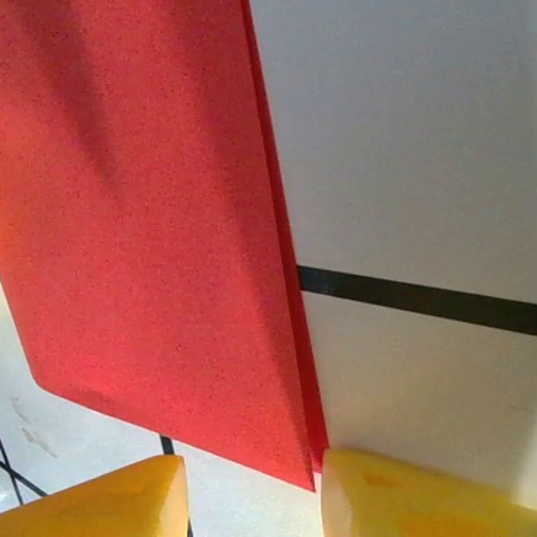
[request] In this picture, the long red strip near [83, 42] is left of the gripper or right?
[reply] For the long red strip near [83, 42], it's left.
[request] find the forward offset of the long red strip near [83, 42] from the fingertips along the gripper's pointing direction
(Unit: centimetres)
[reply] 3.2 cm in the pointing direction.
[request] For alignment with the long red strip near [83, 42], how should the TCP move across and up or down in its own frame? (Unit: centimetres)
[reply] The gripper should go 2.8 cm left and 6.4 cm up.
